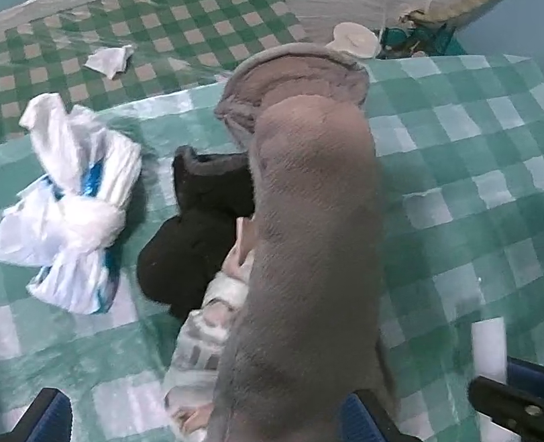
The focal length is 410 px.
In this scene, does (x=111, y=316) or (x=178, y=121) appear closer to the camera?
(x=111, y=316)

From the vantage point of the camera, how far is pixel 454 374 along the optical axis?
222 millimetres

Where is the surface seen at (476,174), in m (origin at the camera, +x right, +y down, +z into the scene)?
(0.152, -0.038, 0.277)

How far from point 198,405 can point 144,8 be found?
0.77 m

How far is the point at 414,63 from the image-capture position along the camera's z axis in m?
0.30

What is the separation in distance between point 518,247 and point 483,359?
0.380ft

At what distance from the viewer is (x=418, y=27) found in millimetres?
1127

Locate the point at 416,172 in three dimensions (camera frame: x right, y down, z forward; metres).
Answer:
(0.098, -0.034, 0.266)

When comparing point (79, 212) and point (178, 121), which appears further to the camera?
point (178, 121)

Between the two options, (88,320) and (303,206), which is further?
(88,320)

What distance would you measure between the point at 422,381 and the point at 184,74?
61.2 centimetres

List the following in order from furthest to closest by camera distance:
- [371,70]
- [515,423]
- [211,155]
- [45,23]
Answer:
[45,23]
[371,70]
[211,155]
[515,423]

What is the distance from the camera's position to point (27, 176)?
21.6 centimetres

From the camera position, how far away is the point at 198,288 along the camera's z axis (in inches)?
7.30

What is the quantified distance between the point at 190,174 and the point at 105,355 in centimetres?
10.2

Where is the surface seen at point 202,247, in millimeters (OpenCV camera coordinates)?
(-31, 12, 185)

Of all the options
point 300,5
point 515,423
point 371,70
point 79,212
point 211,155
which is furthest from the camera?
point 300,5

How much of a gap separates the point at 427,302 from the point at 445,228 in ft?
0.17

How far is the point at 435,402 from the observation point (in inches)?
8.44

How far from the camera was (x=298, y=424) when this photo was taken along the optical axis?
136 mm

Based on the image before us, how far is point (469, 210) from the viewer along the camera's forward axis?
265mm

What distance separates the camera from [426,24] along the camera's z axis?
3.625 ft

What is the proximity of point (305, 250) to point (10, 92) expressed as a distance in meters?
0.67
